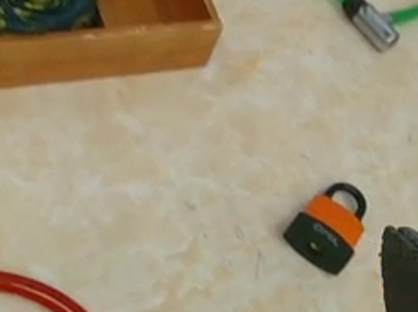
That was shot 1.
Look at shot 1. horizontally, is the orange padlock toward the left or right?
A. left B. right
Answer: B.
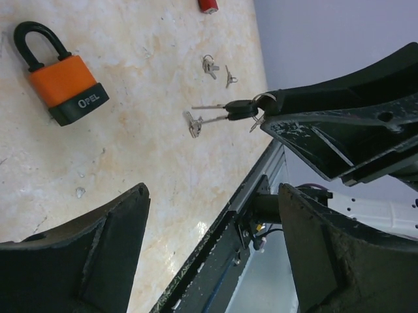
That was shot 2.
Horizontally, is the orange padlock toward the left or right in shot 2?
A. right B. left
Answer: B.
